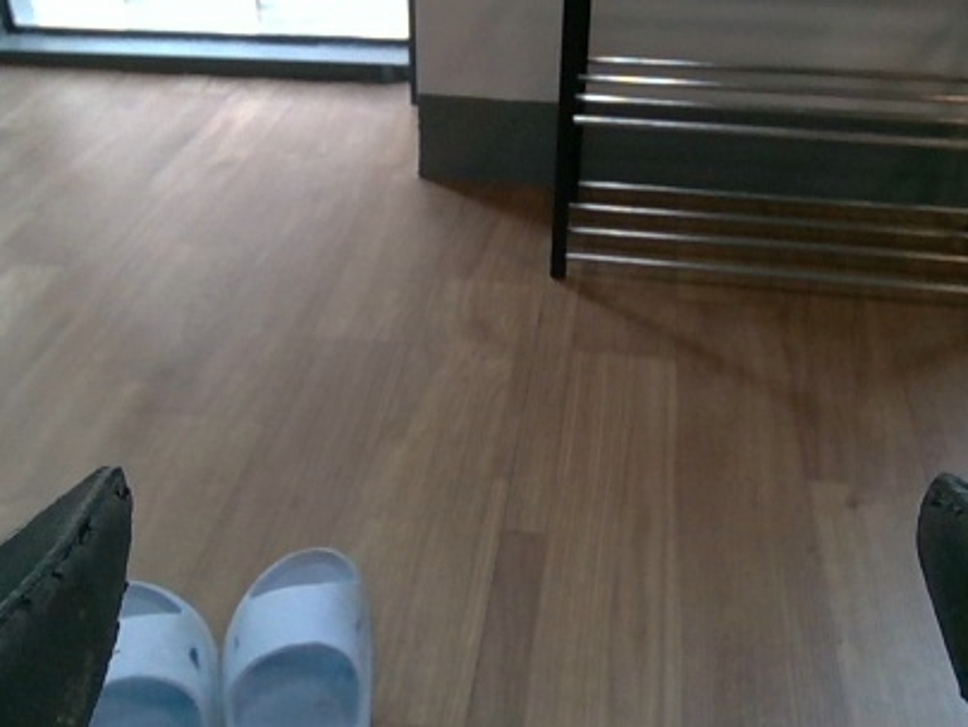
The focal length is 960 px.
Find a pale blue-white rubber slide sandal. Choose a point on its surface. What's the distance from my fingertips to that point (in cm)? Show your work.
Where the fingertips would meet: at (521, 500), depth ≈ 10.0 cm
Pale blue-white rubber slide sandal: at (299, 632), depth ≈ 61.6 cm
Forward = object depth - fingertip depth = 61.6 - 10.0 = 51.6 cm
Right of the fingertips ≈ -10.3 cm
Down from the fingertips ≈ 20.2 cm
Total distance = √(forward² + right² + down²) = √(51.6² + (-10.3)² + 20.2²) = 56.4 cm
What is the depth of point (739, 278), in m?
1.07
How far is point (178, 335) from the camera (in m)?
0.97
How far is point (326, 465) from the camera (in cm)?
82.0
